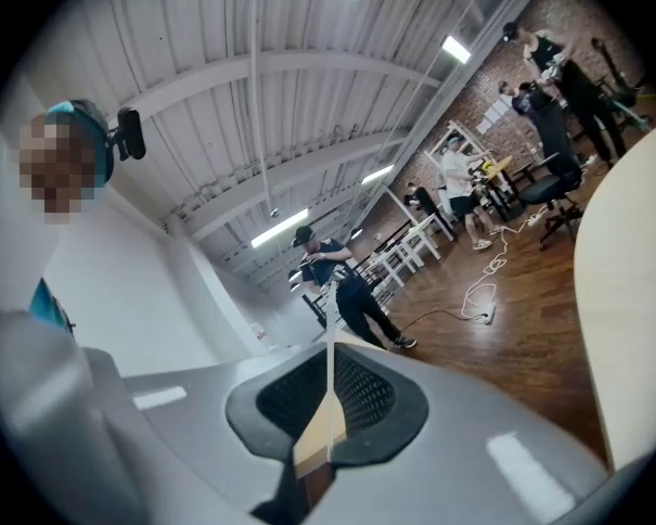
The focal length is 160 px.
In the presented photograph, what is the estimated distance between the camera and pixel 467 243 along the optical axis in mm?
2259

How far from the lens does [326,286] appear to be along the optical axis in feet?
4.452

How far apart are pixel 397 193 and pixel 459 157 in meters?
3.389

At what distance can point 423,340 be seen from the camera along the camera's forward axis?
1392 millimetres

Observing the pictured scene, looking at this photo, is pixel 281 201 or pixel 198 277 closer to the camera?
pixel 198 277

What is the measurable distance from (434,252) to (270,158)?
3251mm

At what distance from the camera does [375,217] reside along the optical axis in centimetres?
507.1

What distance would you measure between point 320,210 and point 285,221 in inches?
67.93

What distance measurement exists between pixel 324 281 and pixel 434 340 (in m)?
1.173

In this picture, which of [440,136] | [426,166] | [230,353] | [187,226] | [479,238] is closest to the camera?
[230,353]

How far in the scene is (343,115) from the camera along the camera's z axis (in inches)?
81.21

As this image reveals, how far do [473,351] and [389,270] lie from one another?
242.2cm

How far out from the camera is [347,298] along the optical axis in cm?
146.3

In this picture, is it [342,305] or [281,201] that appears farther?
[281,201]

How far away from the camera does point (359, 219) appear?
5.244 meters

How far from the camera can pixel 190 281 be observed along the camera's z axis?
4.654ft

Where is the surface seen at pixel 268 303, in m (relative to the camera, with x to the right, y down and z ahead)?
(-1.923, 1.309, 5.027)

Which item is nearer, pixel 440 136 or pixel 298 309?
pixel 440 136

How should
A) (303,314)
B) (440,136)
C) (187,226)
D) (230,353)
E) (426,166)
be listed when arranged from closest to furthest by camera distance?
(230,353) < (187,226) < (440,136) < (426,166) < (303,314)

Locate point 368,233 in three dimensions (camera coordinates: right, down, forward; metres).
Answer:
(1.294, -0.931, 5.128)

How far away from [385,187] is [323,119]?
3474mm

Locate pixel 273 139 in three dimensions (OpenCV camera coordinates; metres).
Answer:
(-0.722, -1.609, 1.790)

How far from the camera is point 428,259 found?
3246 millimetres
